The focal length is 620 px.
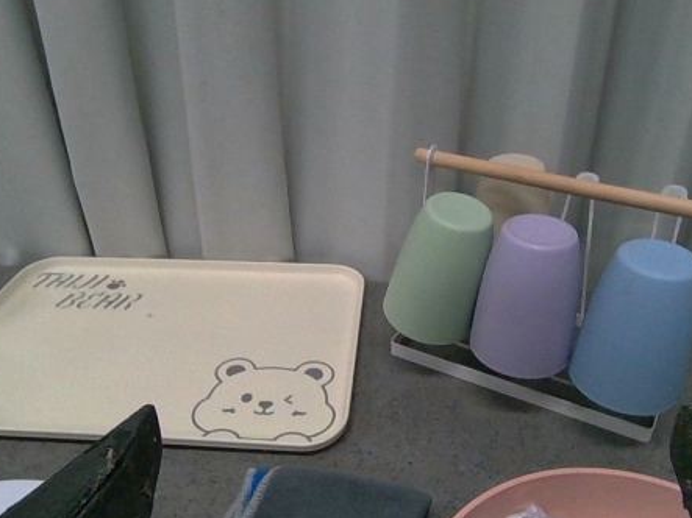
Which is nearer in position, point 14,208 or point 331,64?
point 331,64

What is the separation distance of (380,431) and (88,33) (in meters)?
0.441

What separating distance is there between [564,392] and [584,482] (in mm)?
173

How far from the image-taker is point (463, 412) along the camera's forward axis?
504 mm

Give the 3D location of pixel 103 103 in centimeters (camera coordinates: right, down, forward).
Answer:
(-23.6, -15.1, 61.2)

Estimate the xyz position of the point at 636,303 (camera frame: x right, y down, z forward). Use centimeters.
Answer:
(18.7, 2.9, 39.6)

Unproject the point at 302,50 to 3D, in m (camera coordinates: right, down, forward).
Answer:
(-0.041, -0.198, 0.597)

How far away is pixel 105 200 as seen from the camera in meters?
0.673

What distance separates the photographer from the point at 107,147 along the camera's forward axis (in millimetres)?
636

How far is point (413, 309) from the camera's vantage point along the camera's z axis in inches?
19.06

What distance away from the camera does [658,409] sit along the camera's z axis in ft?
1.370

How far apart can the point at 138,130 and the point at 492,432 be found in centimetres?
45.5

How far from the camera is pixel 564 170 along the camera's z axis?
62.0 cm

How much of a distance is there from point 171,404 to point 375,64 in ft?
1.167

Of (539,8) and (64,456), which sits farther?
(539,8)

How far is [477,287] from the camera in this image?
1.537 feet

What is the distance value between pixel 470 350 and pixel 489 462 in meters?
0.099

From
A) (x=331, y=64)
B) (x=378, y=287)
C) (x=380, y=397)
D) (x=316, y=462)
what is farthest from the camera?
(x=378, y=287)

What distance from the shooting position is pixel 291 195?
0.676m

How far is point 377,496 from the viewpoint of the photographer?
1.322 feet

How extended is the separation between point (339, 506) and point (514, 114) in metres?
0.401

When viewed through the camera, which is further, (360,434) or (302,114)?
(302,114)

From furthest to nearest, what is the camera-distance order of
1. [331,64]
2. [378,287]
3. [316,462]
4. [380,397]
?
[378,287] → [331,64] → [380,397] → [316,462]
